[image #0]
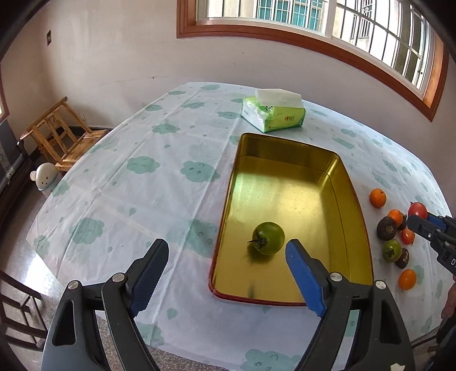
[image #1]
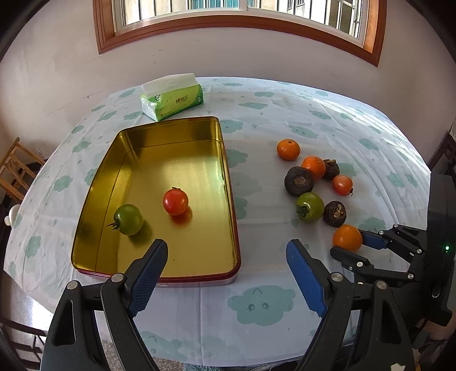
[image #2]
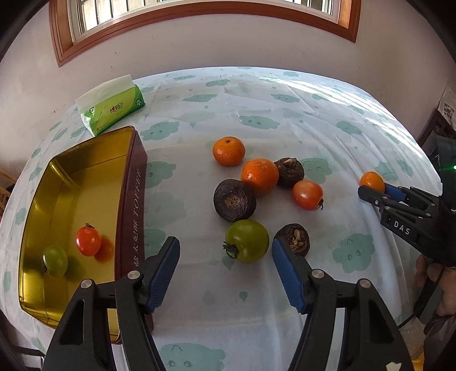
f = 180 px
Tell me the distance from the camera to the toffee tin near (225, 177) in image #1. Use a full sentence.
The distance from the camera to the toffee tin near (225, 177) in image #1 is 19.1 centimeters.
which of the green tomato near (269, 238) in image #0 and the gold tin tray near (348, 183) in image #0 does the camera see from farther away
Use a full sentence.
Measured from the camera, the farther of the green tomato near (269, 238) in image #0 and the gold tin tray near (348, 183) in image #0 is the gold tin tray.
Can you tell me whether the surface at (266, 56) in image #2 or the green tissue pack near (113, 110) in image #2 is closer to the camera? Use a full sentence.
Between the green tissue pack near (113, 110) in image #2 and the surface at (266, 56) in image #2, the nearer to the camera turns out to be the green tissue pack near (113, 110) in image #2.
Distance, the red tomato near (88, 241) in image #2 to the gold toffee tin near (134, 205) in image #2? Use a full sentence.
The straight-line distance between the red tomato near (88, 241) in image #2 and the gold toffee tin near (134, 205) in image #2 is 6.5 centimeters.
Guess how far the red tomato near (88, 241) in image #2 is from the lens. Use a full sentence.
Along the camera's viewing axis, the red tomato near (88, 241) in image #2 is 13.1 centimeters out.
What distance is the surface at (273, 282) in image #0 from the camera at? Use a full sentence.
Looking through the camera, the surface at (273, 282) in image #0 is about 17.3 centimeters away.
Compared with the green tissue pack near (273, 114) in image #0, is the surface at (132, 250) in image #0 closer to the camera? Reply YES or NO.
YES
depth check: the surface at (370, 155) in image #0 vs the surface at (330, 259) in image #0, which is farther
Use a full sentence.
In terms of distance to the camera, between the surface at (370, 155) in image #0 and the surface at (330, 259) in image #0 the larger belongs to the surface at (370, 155) in image #0.
